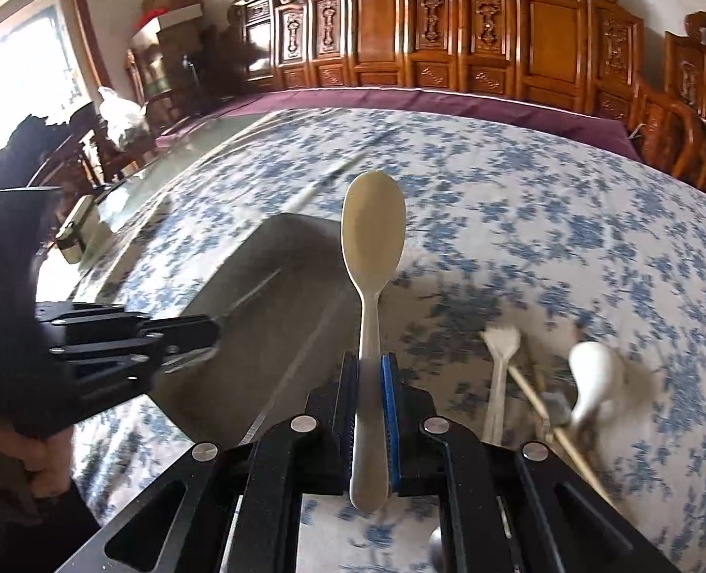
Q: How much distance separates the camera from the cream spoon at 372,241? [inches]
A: Its depth is about 6.0 inches.
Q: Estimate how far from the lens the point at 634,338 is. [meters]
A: 0.201 meters from the camera.
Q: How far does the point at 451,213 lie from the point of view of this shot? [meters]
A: I'd say 0.345 meters.
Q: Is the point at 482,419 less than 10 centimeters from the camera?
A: no
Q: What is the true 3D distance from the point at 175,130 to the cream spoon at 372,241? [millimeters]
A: I get 1643 millimeters.
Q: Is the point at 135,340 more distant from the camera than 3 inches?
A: yes
